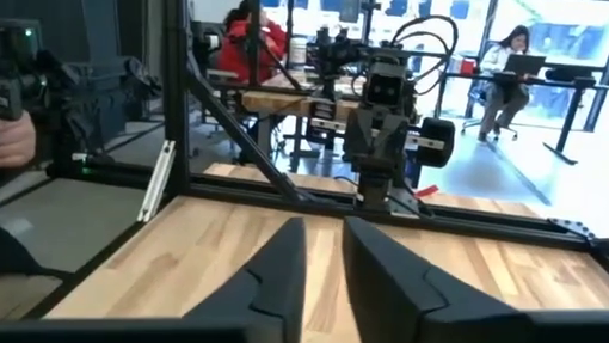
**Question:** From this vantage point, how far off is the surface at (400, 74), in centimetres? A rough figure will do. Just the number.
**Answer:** 51

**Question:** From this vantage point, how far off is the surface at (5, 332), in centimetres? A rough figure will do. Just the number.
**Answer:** 3

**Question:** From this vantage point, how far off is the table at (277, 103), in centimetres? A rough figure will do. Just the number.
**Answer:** 167

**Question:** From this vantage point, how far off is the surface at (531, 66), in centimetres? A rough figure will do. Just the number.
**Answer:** 363

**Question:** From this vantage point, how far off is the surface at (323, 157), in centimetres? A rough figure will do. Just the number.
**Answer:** 298

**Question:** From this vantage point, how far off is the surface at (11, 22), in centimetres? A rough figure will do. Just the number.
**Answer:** 60

